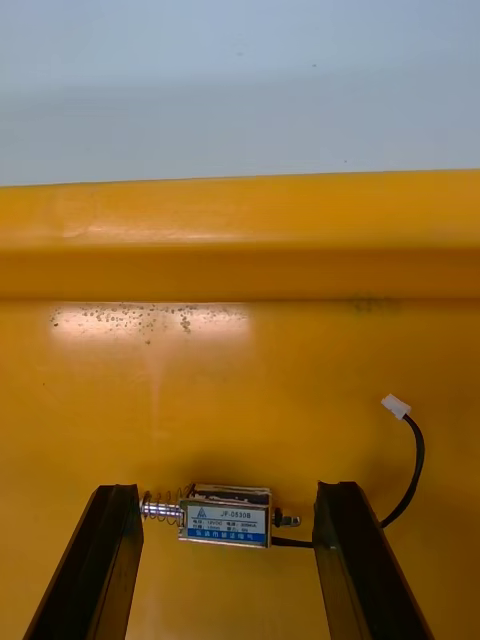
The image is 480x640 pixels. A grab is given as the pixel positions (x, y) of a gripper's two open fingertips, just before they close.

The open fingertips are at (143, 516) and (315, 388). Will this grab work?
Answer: No

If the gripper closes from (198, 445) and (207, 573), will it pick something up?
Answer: Yes

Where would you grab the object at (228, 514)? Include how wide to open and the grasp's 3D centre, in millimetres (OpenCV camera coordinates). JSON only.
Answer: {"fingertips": [[205, 563], [206, 453]], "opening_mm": 37, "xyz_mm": [-8, 69, 136]}

